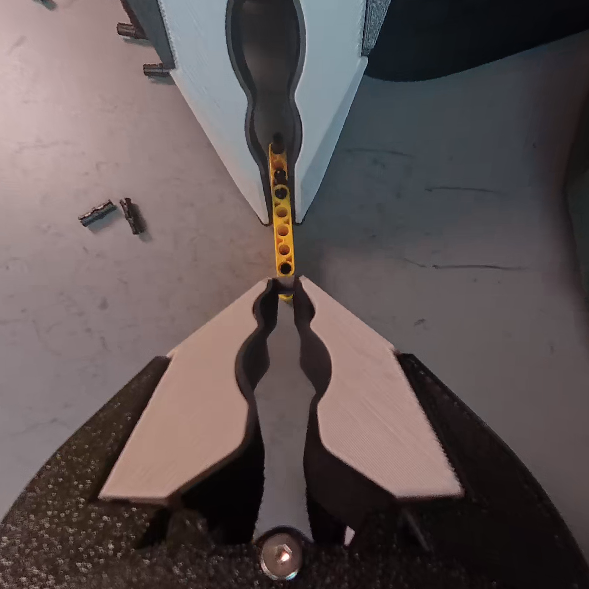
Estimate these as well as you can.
Quick one: depth of point (69, 231) in meters? 0.168
How far into the scene is point (449, 210), counting from the camera in meters? 0.179
Can you tell me which is farther away, point (290, 415) or point (215, 474)? point (290, 415)
Is point (389, 407) set back farther from the camera than point (584, 414)? Write 1 for yes and 0 for no. 0
quick q: point (277, 152) under 0.1m from the cam? Write 1 for yes and 0 for no. 0
